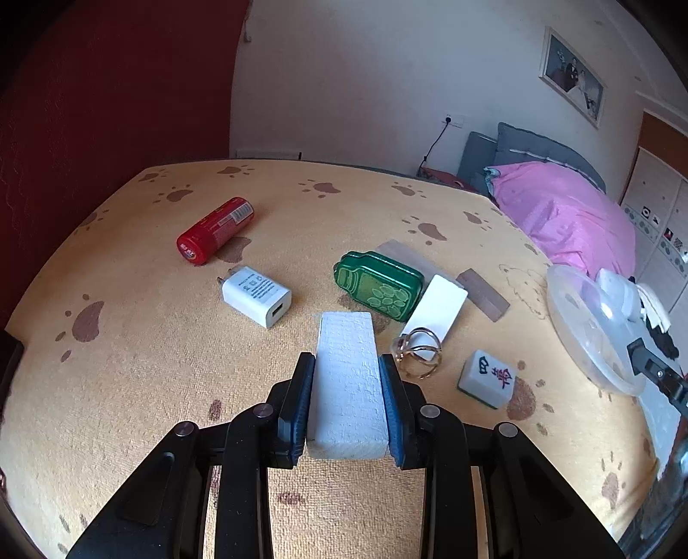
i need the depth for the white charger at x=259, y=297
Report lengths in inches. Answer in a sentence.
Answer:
The depth of the white charger at x=259, y=297 is 6.8 inches.
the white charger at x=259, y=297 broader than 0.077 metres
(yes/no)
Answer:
no
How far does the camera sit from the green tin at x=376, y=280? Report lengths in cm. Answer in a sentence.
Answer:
Measured from the camera, the green tin at x=376, y=280 is 19.0 centimetres away.
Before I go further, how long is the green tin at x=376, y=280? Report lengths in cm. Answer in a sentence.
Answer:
Lengthwise, the green tin at x=376, y=280 comes in at around 6.6 centimetres.
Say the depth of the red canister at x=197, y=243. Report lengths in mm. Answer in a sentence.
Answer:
From where the picture was taken, the red canister at x=197, y=243 is about 198 millimetres away.
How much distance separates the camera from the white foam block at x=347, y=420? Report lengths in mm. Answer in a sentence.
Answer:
The camera sees the white foam block at x=347, y=420 at a depth of 89 millimetres.
